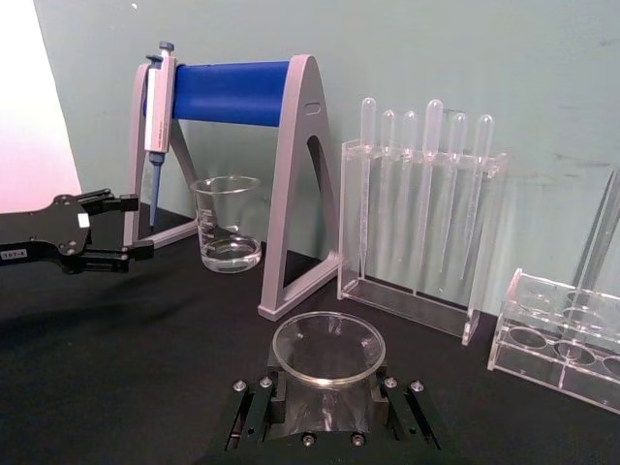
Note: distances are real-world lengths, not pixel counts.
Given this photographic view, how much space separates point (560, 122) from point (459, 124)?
90 millimetres

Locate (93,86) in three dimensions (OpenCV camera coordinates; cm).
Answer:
(-46.4, -31.6, 81.9)

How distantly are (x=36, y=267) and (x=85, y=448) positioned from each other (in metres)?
0.37

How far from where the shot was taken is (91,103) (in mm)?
848

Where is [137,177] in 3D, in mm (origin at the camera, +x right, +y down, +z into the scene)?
(-246, -79, 547)

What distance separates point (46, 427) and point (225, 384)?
0.14 meters

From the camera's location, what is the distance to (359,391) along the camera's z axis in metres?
0.14

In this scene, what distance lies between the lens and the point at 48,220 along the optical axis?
349mm

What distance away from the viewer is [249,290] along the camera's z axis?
489mm

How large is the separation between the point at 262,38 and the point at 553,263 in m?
0.45

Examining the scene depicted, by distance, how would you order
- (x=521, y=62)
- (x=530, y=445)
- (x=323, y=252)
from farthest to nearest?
(x=323, y=252), (x=521, y=62), (x=530, y=445)

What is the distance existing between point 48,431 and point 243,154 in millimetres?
432

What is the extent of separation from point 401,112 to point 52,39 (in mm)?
862

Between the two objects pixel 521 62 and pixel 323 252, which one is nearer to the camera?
pixel 521 62

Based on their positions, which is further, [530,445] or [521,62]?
[521,62]

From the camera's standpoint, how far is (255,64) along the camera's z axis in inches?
16.58

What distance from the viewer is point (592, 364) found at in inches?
13.62

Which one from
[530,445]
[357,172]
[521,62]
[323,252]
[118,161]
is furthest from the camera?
[118,161]

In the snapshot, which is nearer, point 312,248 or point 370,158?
point 370,158

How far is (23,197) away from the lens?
93.6 cm

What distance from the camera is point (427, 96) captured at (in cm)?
40.5

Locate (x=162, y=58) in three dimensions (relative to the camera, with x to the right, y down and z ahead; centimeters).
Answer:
(-18.3, -21.9, 47.6)

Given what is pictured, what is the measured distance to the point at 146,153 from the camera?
0.54m
